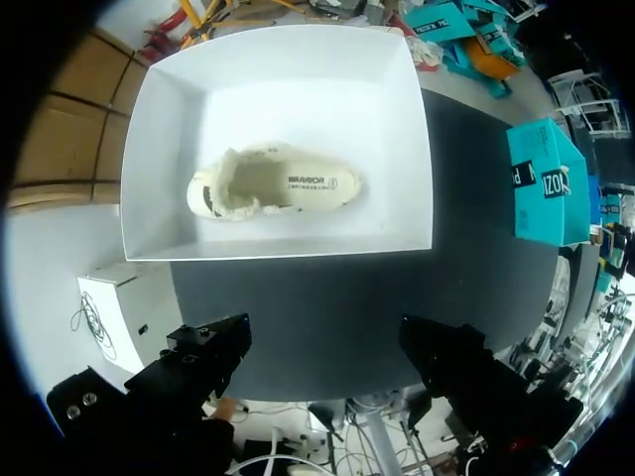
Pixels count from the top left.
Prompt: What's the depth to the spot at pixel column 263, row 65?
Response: 0.258 metres

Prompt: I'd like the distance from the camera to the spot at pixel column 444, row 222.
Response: 0.357 metres

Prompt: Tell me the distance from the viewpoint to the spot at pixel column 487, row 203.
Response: 0.360 metres

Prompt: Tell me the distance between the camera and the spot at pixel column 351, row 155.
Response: 0.323 metres

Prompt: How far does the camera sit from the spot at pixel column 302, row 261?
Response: 0.346 metres

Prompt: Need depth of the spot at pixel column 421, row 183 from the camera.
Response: 0.234 metres

